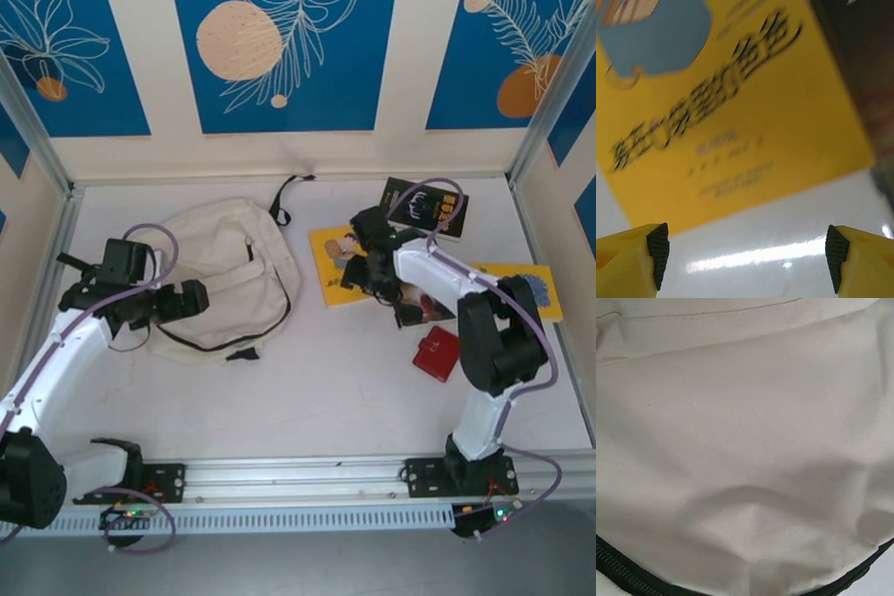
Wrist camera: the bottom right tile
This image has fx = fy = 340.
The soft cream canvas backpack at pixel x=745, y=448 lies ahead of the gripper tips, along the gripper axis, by 0.118 m.
